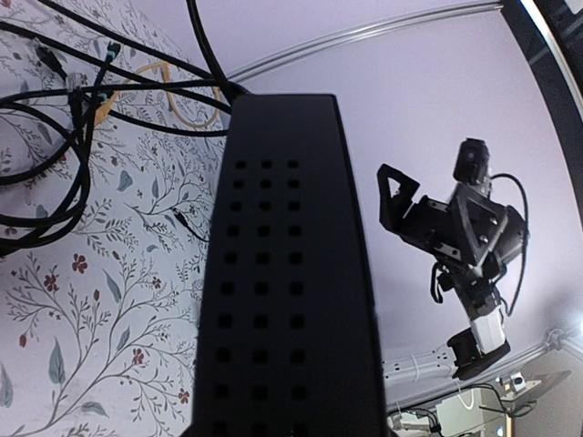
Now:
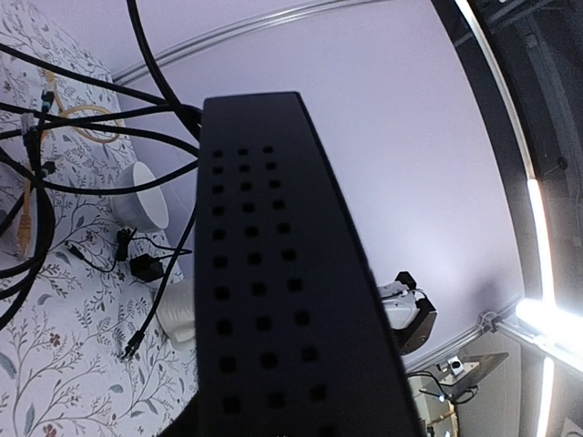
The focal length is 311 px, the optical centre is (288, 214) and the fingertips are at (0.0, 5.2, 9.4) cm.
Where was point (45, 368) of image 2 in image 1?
[144, 302]
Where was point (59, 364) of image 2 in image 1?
[157, 303]
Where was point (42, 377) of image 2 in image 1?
[141, 309]
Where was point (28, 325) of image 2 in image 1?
[137, 264]
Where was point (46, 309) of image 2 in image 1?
[152, 257]
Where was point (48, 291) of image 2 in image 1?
[156, 243]
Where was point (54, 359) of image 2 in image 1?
[153, 297]
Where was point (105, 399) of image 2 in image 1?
[189, 344]
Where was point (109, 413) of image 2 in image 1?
[191, 358]
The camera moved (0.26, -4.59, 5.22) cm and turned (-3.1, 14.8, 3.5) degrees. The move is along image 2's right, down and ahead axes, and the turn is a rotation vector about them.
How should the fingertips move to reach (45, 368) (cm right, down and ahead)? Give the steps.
In image 1: (144, 302)
Lens distortion: too large to triangulate
Depth by eye ≈ 18.2 cm
Right of the camera ≈ -20.4 cm
Down from the camera ≈ 12.9 cm
From the fingertips = (right, down, depth) - fingertips = (-20.4, 12.9, 18.2) - (0.0, 5.2, 9.4) = (-20.4, 7.7, 8.8) cm
Would closing now pinch that exact spot? no
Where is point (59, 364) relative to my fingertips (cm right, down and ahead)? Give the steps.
In image 1: (157, 303)
Lens distortion: too large to triangulate
Depth by eye ≈ 20.2 cm
Right of the camera ≈ -20.4 cm
Down from the camera ≈ 13.4 cm
From the fingertips = (right, down, depth) - fingertips = (-20.4, 13.4, 20.2) - (0.0, 5.2, 9.4) = (-20.4, 8.2, 10.8) cm
Would closing now pinch that exact spot? no
